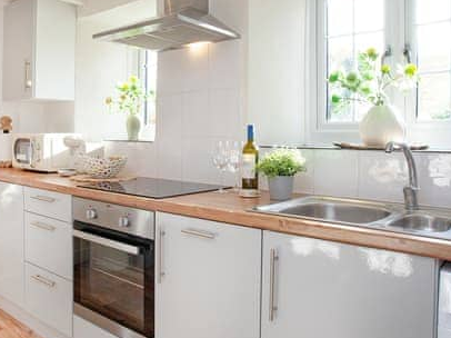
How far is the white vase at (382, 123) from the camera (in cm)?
189.3
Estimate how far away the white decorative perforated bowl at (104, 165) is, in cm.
244.1
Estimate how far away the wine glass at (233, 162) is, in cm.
217.6
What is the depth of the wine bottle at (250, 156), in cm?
195.1
